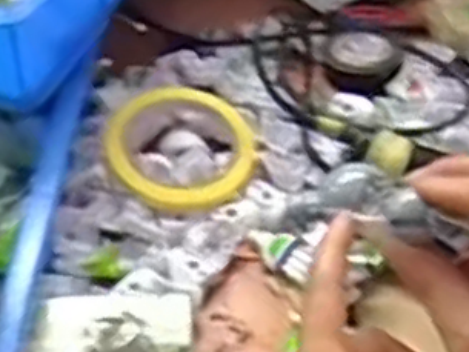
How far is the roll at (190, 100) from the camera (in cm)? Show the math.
Endpoints: (101, 145), (258, 145)
True size ≈ 10.6 cm
Size in pixels = 258 - 101 = 157 px
Focal length ≈ 980 px
Depth = focal length * true size / size in pixels = 980 * 10.6 / 157 = 66.2 cm
